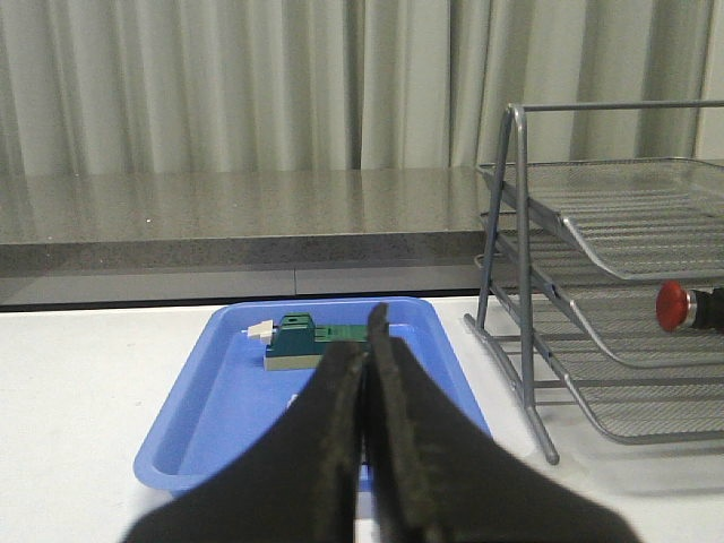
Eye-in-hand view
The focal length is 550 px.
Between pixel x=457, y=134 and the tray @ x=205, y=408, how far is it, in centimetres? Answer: Approximately 100.5 centimetres
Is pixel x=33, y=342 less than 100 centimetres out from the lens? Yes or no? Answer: Yes
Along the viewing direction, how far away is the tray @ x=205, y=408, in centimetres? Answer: Approximately 50.9 centimetres
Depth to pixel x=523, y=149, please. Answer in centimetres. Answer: Approximately 47.2 centimetres
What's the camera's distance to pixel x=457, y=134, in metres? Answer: Approximately 1.343 metres
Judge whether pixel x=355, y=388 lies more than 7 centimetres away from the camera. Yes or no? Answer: Yes
